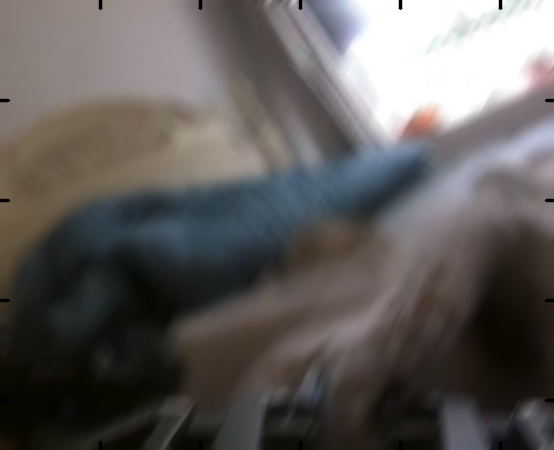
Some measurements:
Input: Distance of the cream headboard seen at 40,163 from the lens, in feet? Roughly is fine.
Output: The camera is 4 ft from the cream headboard seen at 40,163.
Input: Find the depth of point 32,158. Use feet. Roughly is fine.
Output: 4 ft, roughly.
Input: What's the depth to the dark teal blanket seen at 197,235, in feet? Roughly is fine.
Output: Approximately 3 ft.
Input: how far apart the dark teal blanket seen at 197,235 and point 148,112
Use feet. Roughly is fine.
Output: My estimate is 3 ft.
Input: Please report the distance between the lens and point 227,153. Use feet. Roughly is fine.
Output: Close to 6 ft.
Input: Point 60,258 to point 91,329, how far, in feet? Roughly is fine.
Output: About 1 ft.
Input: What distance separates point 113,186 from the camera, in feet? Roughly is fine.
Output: Maybe 5 ft.
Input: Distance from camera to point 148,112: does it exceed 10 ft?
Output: Nope
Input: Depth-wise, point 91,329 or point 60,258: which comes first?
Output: I'd say point 91,329.
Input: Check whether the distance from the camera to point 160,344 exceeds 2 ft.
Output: Yep
